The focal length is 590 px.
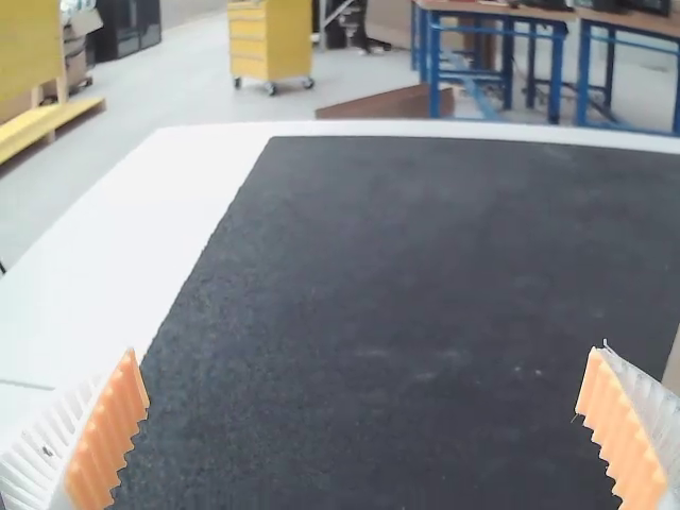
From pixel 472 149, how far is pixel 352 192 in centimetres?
26.3

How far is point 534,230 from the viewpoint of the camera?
0.630 metres

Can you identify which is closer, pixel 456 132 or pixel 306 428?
pixel 306 428

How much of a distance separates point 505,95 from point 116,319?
4.194 m

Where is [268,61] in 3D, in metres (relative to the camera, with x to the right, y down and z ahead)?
(-0.852, -1.776, 4.765)

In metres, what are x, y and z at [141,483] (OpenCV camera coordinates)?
(-0.139, 0.135, 0.316)

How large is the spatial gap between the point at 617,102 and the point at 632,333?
490.1cm

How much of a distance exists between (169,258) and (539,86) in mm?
4632

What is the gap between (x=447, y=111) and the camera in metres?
3.314

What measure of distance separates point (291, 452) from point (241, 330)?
14.2 cm

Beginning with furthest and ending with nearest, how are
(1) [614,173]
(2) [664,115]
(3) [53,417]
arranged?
1. (2) [664,115]
2. (1) [614,173]
3. (3) [53,417]

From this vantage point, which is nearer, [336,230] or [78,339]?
[78,339]

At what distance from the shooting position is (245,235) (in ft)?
2.040

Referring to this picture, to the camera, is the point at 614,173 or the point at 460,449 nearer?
the point at 460,449

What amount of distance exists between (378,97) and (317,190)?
2.488 metres

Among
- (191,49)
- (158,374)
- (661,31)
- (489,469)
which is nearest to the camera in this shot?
(489,469)

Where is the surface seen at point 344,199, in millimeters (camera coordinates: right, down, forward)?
(-26, -80, 707)

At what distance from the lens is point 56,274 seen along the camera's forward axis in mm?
554

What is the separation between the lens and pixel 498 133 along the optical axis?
97.9 cm

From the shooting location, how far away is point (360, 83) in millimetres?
5205

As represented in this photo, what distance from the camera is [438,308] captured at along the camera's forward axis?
1.621ft

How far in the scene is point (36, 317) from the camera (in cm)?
48.2

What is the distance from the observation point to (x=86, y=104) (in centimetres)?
450.6
